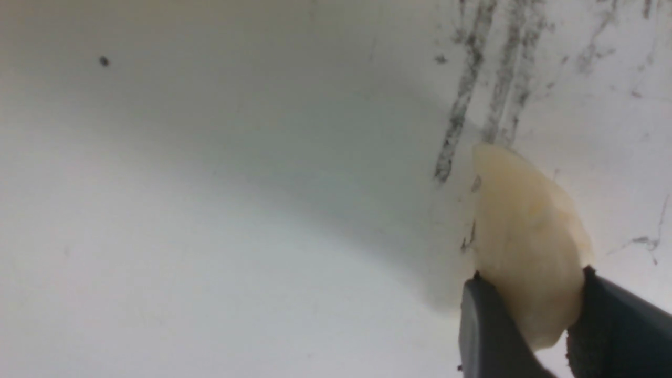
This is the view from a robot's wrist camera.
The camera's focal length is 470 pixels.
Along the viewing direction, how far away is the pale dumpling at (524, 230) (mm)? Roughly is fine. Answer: 107
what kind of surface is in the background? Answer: it's a plain whitish surface with dark streaks and specks on it.
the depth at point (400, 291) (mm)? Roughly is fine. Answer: 120
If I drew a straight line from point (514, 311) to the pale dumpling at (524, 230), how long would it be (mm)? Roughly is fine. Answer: 18
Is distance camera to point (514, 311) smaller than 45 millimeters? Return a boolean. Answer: False
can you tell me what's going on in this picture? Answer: dark gripper fingers are at a pale, cream-coloured rounded piece that looks a bit like a dumpling, over a whitish surface with dark scuffs.
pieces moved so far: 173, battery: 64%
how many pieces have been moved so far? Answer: 173 pieces have been moved so far.
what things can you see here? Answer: a pale rounded piece, dark gripper fingers, a scuffed whitish surface
